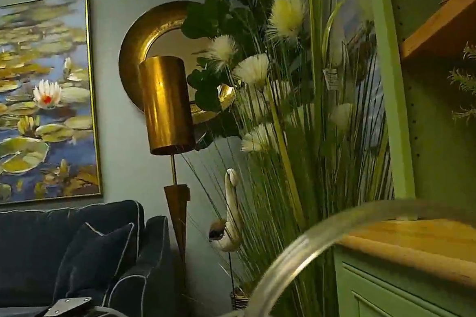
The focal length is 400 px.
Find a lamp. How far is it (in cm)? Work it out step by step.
Location: (162, 73)
Edge pixels: (159, 56), (185, 245)
Size in pixels = √((185 − 159)² + (245 − 56)²) = 191 px
True size ≈ 86.9 cm
Distance from the camera = focal length × true size ÷ size in pixels = 400 × 86.9 ÷ 191 = 182.0 cm
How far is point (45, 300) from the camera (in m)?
1.70
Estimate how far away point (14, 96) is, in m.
2.17
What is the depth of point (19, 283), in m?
1.72
